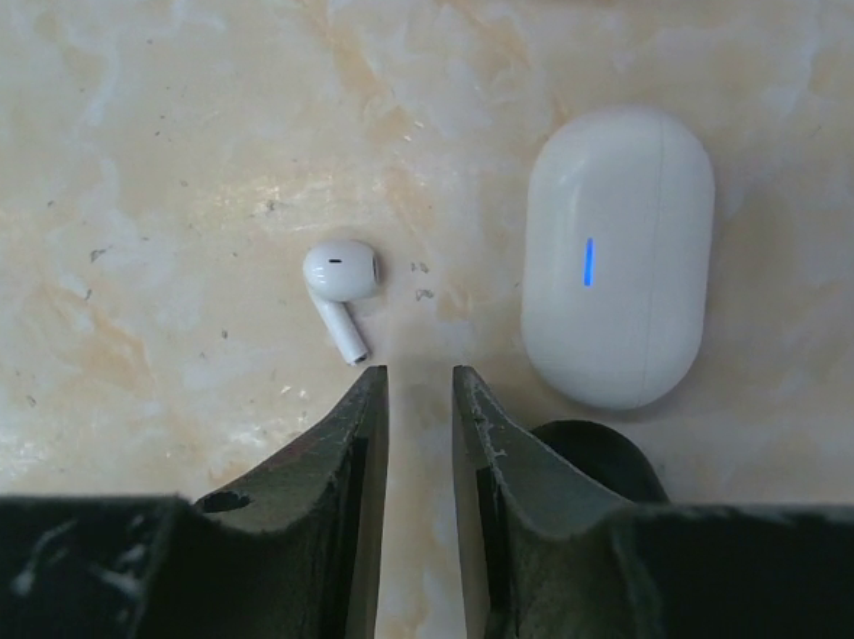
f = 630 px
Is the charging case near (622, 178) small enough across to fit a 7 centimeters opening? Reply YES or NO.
YES.

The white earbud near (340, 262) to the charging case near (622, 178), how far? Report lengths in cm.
I get 6.7 centimeters.

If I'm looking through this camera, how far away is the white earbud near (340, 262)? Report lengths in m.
It's 0.149 meters away.

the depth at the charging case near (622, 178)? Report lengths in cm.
Approximately 12.9 centimeters.

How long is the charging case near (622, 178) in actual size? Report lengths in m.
Maybe 0.066 meters.

